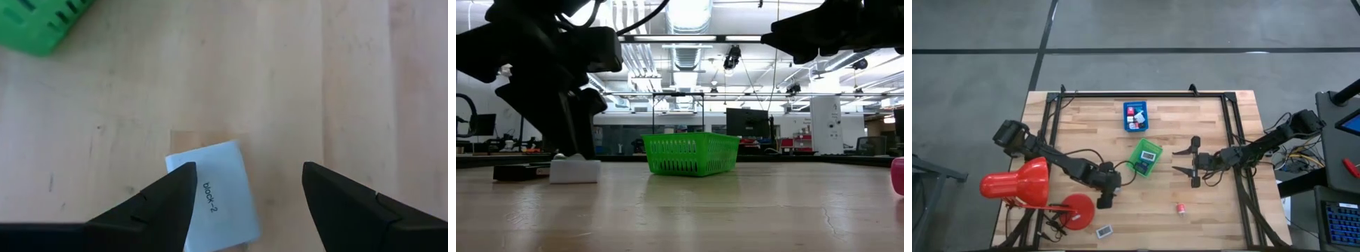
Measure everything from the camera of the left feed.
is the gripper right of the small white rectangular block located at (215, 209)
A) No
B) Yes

B) Yes

